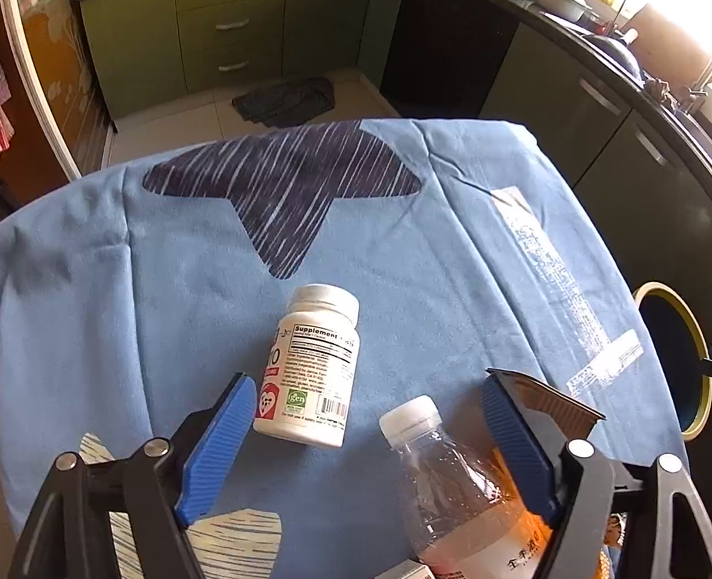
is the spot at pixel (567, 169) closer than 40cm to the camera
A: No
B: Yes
A: No
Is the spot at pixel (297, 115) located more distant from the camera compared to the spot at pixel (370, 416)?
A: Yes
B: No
A: Yes
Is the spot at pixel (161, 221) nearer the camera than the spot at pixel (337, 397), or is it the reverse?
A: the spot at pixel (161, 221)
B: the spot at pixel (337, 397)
B: the spot at pixel (337, 397)
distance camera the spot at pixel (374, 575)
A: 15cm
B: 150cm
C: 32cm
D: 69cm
A: 15cm
